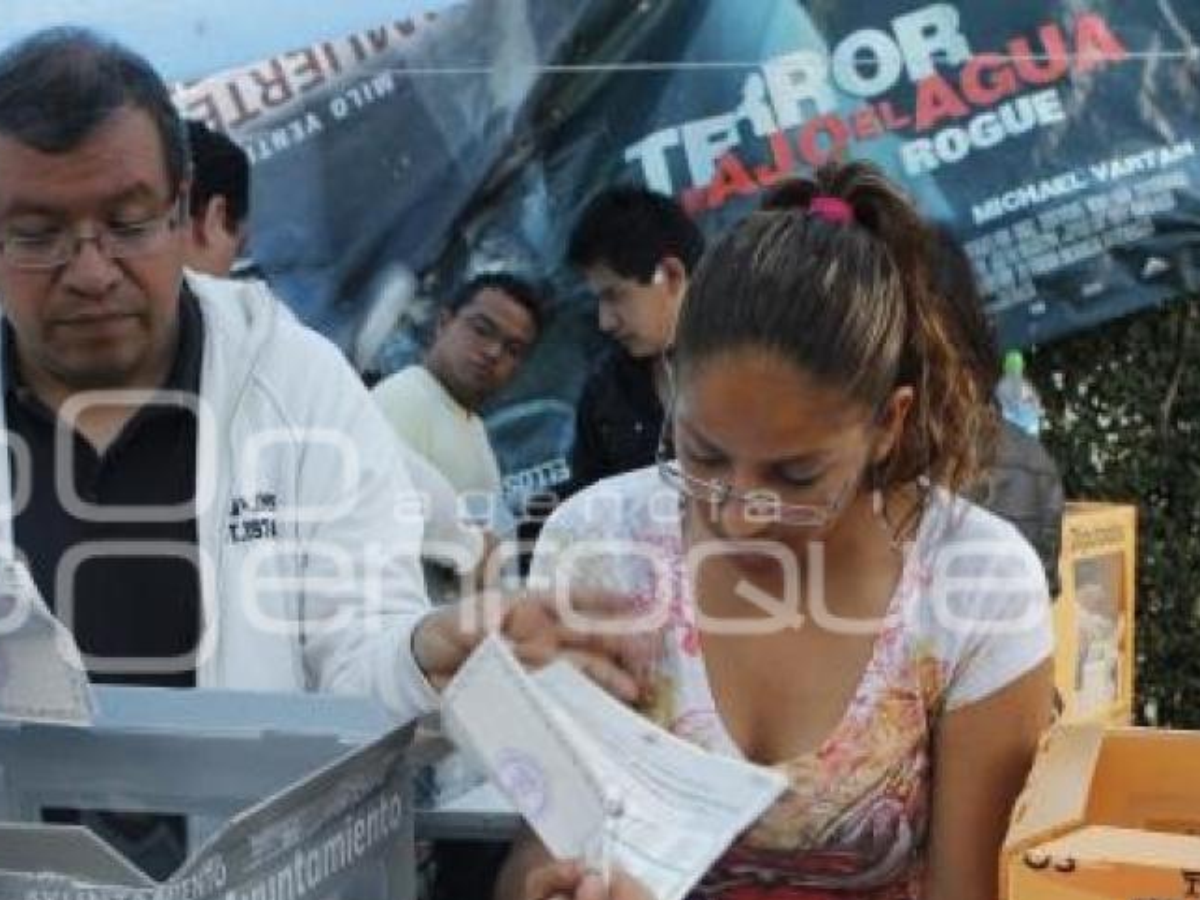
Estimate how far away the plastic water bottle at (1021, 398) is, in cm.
468.4
